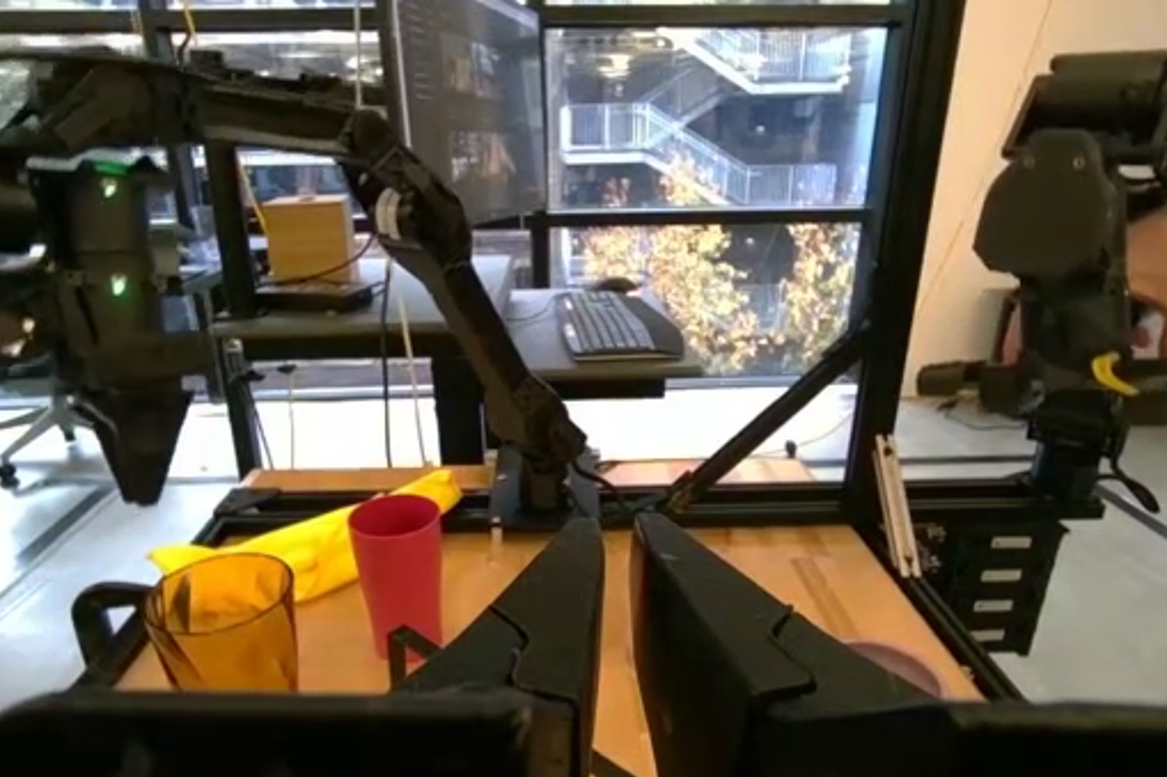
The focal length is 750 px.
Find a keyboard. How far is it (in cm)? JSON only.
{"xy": [613, 324], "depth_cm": 140.7}
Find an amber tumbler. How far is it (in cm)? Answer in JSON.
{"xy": [251, 640], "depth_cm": 46.4}
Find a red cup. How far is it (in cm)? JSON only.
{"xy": [397, 519], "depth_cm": 64.8}
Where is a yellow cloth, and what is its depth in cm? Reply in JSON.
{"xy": [310, 542], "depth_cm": 76.2}
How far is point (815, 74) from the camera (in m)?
3.221
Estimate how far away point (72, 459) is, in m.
3.335
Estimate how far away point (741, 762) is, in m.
0.060
